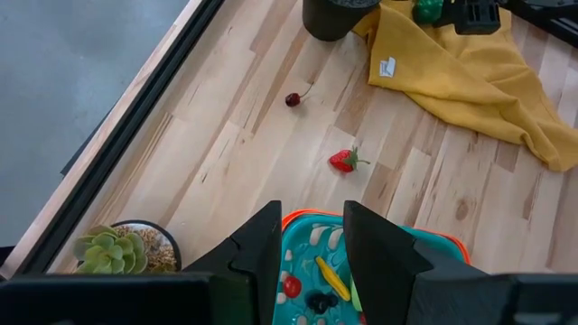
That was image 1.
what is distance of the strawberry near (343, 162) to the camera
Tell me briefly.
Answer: Roughly 403 mm from the viewpoint.
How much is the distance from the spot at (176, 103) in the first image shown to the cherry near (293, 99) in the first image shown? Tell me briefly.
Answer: Straight line: 165 mm.
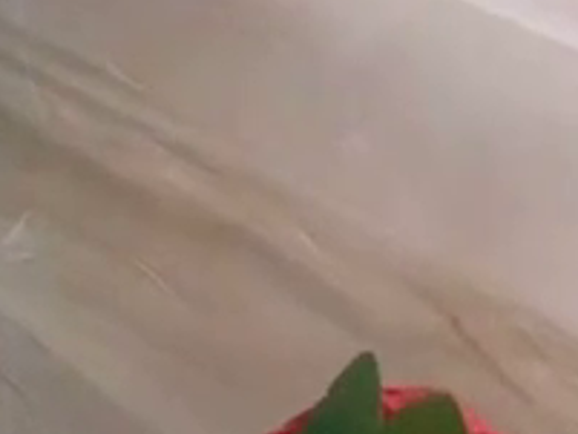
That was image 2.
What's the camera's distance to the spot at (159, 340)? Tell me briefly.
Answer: 129 mm or so.
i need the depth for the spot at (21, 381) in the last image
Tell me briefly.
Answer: Its depth is about 127 mm.
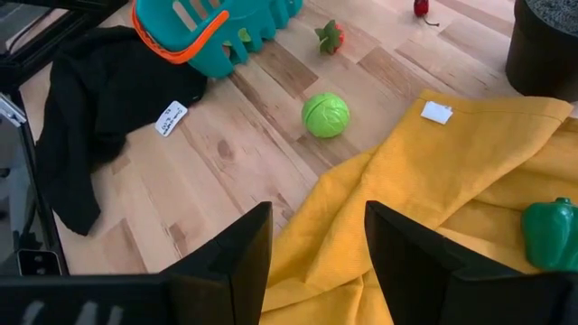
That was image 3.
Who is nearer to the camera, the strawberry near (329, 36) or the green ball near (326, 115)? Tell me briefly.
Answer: I'd say the green ball.
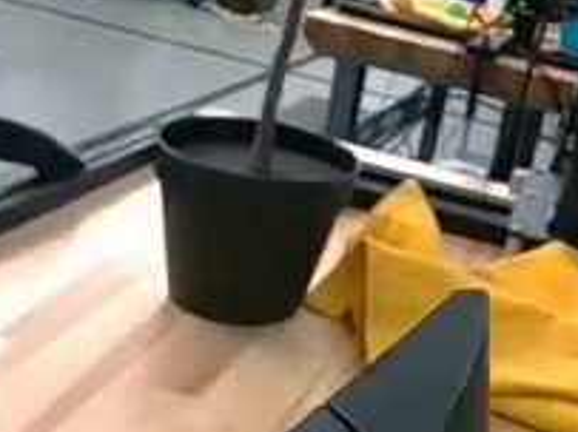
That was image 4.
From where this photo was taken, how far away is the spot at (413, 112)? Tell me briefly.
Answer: Estimated at 2751 mm.
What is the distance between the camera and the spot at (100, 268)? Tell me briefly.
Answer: 617 mm from the camera.
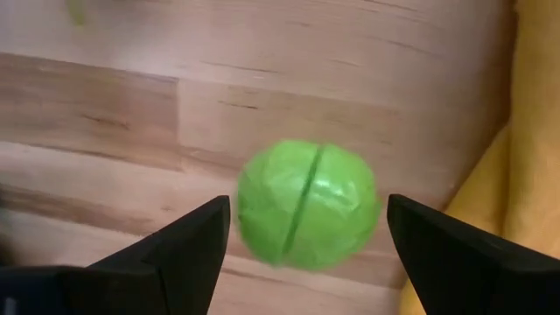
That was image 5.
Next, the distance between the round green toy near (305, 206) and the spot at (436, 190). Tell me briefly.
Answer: Approximately 67 mm.
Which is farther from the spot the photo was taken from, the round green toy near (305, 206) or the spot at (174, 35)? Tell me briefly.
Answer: It would be the spot at (174, 35).
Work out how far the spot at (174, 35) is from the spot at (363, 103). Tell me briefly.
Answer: About 80 mm apart.
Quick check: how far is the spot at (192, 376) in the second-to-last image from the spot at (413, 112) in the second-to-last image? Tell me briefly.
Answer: It's about 2314 mm.
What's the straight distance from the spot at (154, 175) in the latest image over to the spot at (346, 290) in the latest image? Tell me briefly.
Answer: Looks like 114 mm.
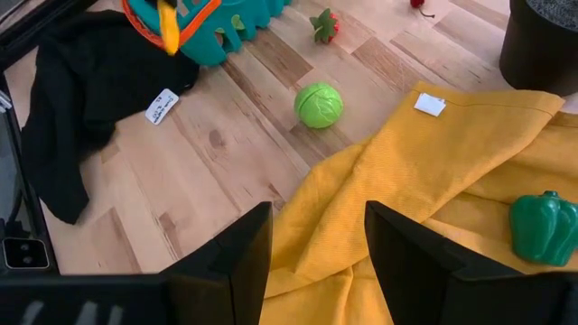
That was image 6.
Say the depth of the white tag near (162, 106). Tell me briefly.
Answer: It's 408 mm away.
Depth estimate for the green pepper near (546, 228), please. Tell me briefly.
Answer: Approximately 217 mm.
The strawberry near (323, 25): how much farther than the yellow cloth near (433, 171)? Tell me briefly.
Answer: Around 91 mm, I think.
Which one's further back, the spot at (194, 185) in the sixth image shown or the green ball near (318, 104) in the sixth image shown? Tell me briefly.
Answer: The farther one is the spot at (194, 185) in the sixth image shown.
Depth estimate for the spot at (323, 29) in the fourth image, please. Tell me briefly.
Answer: Close to 1899 mm.
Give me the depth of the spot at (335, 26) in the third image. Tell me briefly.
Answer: Around 360 mm.
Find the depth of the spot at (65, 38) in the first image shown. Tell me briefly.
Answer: I'd say 1235 mm.
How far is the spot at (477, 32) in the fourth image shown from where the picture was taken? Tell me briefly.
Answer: Roughly 1928 mm.
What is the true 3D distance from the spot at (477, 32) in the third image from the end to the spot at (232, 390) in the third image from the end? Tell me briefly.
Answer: About 1563 mm.
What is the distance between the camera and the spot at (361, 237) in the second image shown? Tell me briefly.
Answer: It's 136 mm away.
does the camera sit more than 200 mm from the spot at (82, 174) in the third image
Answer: yes
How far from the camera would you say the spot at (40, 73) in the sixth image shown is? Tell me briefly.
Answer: I'd estimate 445 mm.
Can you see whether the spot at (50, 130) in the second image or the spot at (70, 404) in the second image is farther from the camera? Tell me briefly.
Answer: The more distant is the spot at (50, 130) in the second image.
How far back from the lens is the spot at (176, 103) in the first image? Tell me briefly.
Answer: Somewhere near 407 mm.
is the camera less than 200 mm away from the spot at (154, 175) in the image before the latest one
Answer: yes
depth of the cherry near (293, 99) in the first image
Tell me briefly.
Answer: About 422 mm.
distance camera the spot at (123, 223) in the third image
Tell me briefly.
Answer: Roughly 371 mm.
